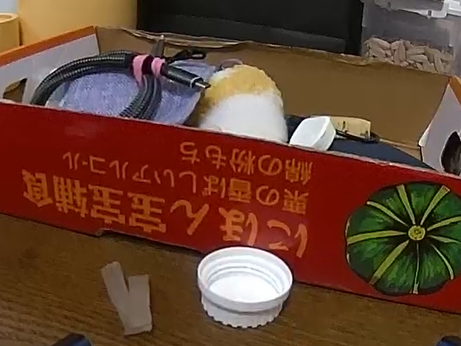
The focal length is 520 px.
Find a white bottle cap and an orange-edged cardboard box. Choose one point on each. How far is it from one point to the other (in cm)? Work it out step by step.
White bottle cap: pixel (242, 282), depth ≈ 22.0 cm
Orange-edged cardboard box: pixel (359, 225), depth ≈ 22.3 cm
Gap in the image plane ≈ 5.6 cm
Depth gap = 22.3 − 22.0 = 0.3 cm
Straight-line distance = √(gap in the image plane² + depth gap²) = √(5.6² + 0.3²) = 5.6 cm
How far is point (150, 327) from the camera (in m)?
0.207
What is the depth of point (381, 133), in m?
0.428
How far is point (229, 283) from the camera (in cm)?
21.8
